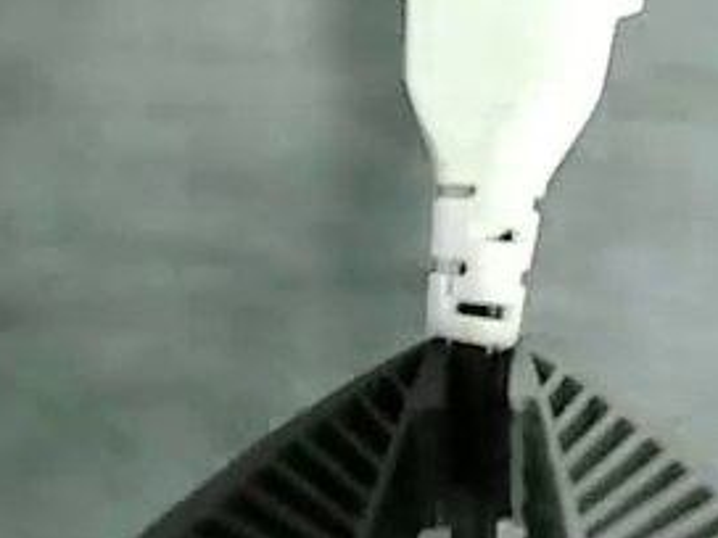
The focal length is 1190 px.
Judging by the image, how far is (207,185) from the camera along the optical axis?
14.3cm

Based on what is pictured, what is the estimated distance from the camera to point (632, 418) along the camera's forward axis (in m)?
0.108

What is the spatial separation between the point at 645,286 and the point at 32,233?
0.073 m

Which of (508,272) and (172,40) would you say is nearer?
(508,272)

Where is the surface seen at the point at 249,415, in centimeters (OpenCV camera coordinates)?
(-1.3, 1.7, 14.4)

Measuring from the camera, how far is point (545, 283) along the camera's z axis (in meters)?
0.134

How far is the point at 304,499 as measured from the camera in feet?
0.348

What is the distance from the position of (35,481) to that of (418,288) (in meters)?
0.053

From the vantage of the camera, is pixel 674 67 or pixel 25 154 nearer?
pixel 674 67

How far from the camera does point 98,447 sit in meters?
0.149

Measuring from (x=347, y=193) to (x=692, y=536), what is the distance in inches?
2.44

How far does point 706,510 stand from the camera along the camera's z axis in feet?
0.309

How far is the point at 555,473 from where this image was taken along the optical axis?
0.101 meters

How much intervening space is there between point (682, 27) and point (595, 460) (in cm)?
5.2

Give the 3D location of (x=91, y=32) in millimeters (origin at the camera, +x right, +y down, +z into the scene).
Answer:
(-31, -28, 145)

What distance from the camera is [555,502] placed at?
0.099 meters

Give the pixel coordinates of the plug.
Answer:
[510, 61]
